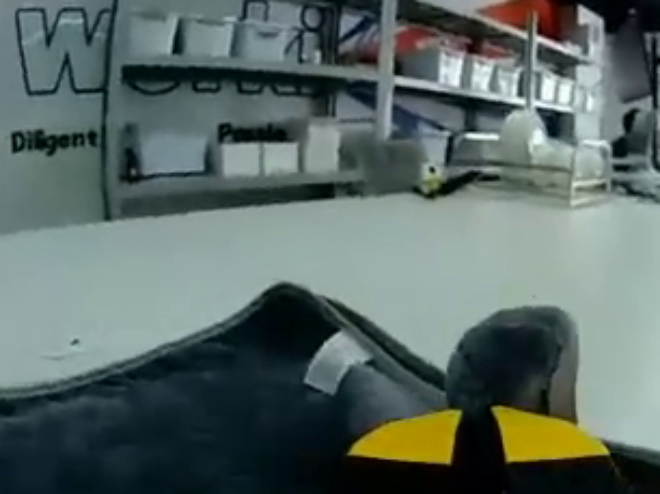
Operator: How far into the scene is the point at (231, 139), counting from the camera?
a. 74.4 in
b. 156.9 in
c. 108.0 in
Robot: c
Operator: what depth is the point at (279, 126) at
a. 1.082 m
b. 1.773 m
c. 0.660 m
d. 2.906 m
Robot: d
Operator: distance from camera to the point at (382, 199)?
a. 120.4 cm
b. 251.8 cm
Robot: a
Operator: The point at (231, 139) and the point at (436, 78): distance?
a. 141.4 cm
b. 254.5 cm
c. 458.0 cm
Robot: a
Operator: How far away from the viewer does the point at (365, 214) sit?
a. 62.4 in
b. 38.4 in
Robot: b
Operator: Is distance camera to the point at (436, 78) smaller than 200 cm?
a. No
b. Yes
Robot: a
